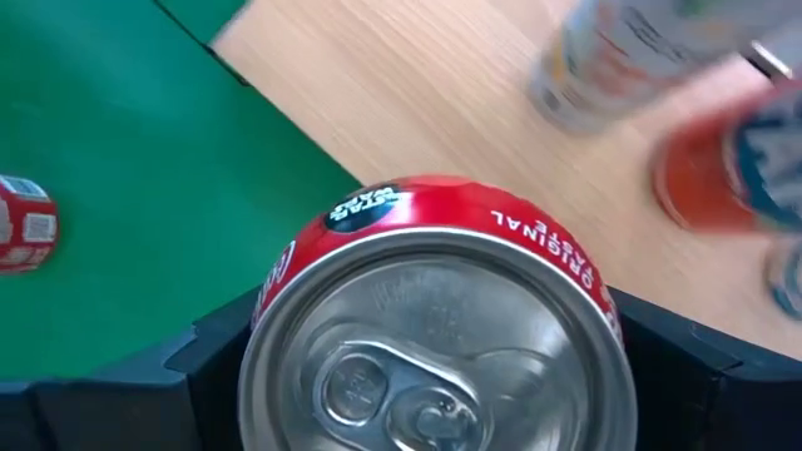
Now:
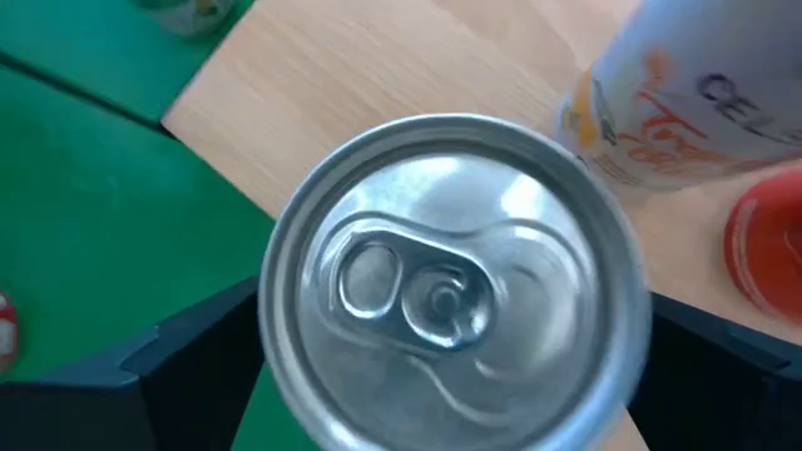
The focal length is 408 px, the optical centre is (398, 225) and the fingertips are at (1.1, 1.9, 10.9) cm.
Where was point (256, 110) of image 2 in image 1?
[296, 44]
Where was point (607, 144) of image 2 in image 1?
[570, 75]
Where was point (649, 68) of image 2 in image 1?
[599, 11]
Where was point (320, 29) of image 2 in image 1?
out of view
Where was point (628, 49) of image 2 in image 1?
[586, 2]
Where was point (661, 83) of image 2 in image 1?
[605, 20]
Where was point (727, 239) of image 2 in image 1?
[653, 168]
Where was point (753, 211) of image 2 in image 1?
[672, 144]
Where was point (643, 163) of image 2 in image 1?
[593, 84]
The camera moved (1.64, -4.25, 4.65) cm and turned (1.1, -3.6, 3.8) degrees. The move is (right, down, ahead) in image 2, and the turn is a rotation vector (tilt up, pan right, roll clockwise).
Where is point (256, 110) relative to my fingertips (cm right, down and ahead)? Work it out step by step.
Match in image 1: (296, 44)
Lens distortion: small
Without the rotation = (296, 44) rotated by (-1.1, 3.6, -3.8) degrees = (312, 62)
Disparity in x = 312 − 256 = 56 px
Pixels from centre = 312 − 398 = -86 px
Depth = (focal length × move right − pixels from centre × move ahead) ÷ disparity = (408 × 1.64 − (-86) × 4.65) ÷ 56 = (669.12 − (-399.9)) ÷ 56 = 1069.02 ÷ 56 = 19.1 cm
Right of the camera = (x − centre x) × depth ÷ focal length = (256 − 398) × 19.1 ÷ 408 = -6.6 cm
Down from the camera = (y − centre y) × depth ÷ focal length = (110 − 225) × 19.1 ÷ 408 = -5.4 cm
Offset = (right, down, depth) − fingertips = (-6.6, -5.4, 19.1) − (1.1, 1.9, 10.9) = (-7.7, -7.3, 8.2) cm
Is that point where the fingertips would close? no
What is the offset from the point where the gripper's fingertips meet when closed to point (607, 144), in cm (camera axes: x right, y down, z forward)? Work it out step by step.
Match in image 1: (570, 75)
Lens distortion: small
Without the rotation = (570, 75) rotated by (-1.1, 3.6, -3.8) degrees = (589, 68)
Disparity in y = 68 − 144 = -76 px
Pixels from centre = 68 − 225 = -157 px
Depth = (focal length × move down − pixels from centre × move ahead) ÷ disparity = (408 × (-4.25) − (-157) × 4.65) ÷ (-76) = (-1734 − (-730.05)) ÷ (-76) = -1003.95 ÷ (-76) = 13.2 cm
Right of the camera = (x − centre x) × depth ÷ focal length = (607 − 398) × 13.2 ÷ 408 = 6.8 cm
Down from the camera = (y − centre y) × depth ÷ focal length = (144 − 225) × 13.2 ÷ 408 = -2.6 cm
Offset = (right, down, depth) − fingertips = (6.8, -2.6, 13.2) − (1.1, 1.9, 10.9) = (5.7, -4.5, 2.3) cm
Is that point where the fingertips would close? no
